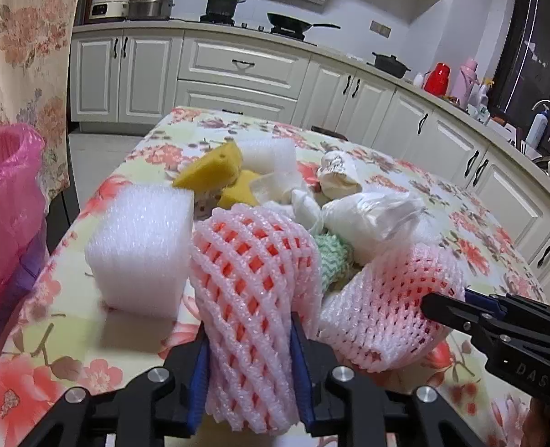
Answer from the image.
[request] Can you estimate how far the spot at pixel (434, 91) is from the floral tabletop near (38, 377)? Give it in cm. Use a full sentence.
[reply] The actual distance between the floral tabletop near (38, 377) and the spot at pixel (434, 91) is close to 185.8 centimetres.
[request] Tell me the distance from the viewpoint to the floral tabletop near (38, 377). Give it in cm. Use a full sentence.
[reply] The floral tabletop near (38, 377) sits 10.4 centimetres from the camera.
[request] i need the depth for the spot at pixel (434, 91)
Give it in cm. Use a full sentence.
[reply] The distance between the camera and the spot at pixel (434, 91) comes out to 132.7 centimetres.
[request] Which is nearer to us in this shot, the spot at pixel (376, 268) or the spot at pixel (75, 133)? Use a full sentence.
[reply] Comparing the spot at pixel (376, 268) with the spot at pixel (75, 133), the nearer to the camera is the spot at pixel (376, 268).
[request] How much distance separates the camera from the spot at pixel (156, 356)? Give it in cm. Use a full sentence.
[reply] The spot at pixel (156, 356) is at a depth of 14.6 centimetres.
